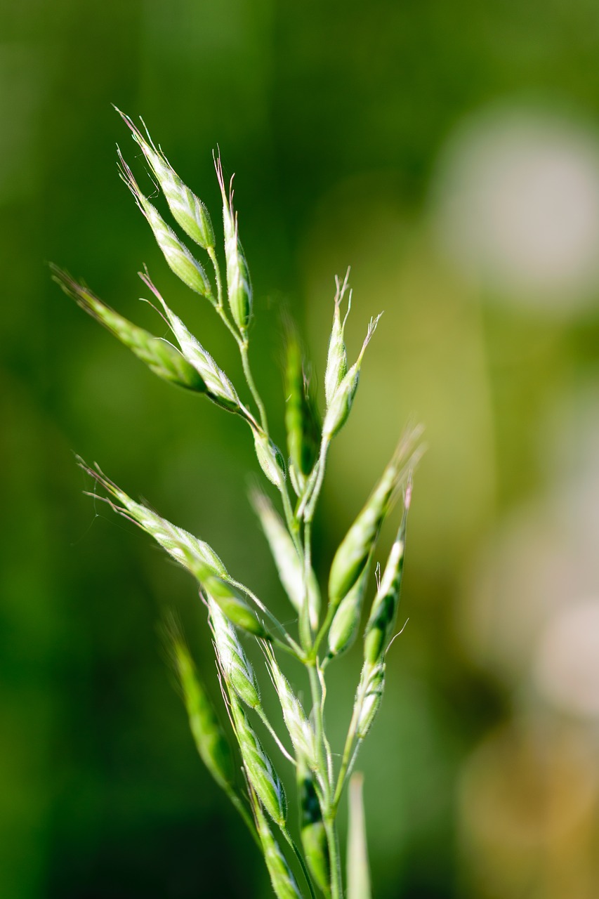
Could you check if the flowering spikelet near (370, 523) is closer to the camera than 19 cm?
Yes.
